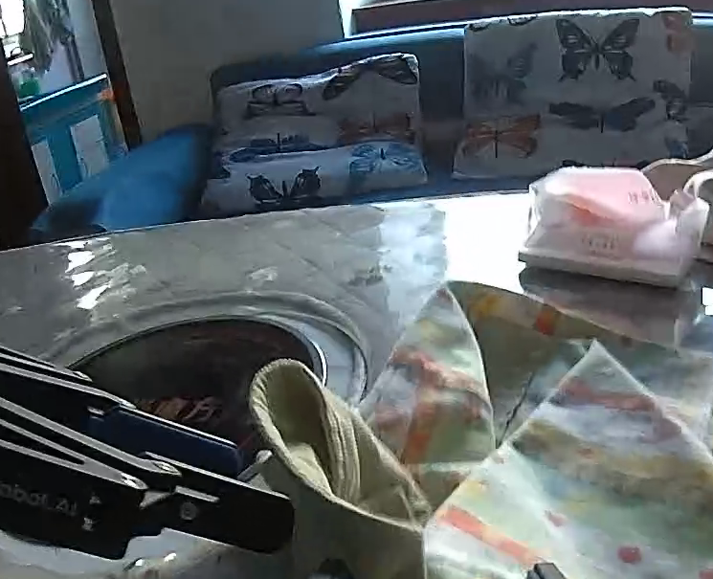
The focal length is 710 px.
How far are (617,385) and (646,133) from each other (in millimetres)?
1595

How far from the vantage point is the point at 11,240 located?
2.849m

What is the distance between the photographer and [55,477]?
14.5 centimetres

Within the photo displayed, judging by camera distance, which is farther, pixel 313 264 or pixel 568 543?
pixel 313 264

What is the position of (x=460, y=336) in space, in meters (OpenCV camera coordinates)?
(0.050, 0.022, 0.342)

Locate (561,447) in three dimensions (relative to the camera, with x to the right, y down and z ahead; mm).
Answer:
(89, 68, 295)

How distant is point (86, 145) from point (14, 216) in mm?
916

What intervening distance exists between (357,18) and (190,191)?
0.823 m

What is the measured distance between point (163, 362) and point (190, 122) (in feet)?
6.517

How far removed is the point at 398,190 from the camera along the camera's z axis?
1823mm

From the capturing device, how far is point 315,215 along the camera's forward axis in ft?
2.333

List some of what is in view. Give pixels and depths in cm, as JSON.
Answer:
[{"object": "garment", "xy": [629, 501], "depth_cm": 26.1}]

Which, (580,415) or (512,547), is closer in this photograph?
(512,547)

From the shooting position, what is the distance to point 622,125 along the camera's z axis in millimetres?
1733

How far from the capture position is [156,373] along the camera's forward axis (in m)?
0.484

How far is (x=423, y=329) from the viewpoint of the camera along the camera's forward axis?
0.346 m

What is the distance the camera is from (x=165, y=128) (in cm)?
236.6

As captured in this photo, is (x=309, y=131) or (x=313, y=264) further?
(x=309, y=131)
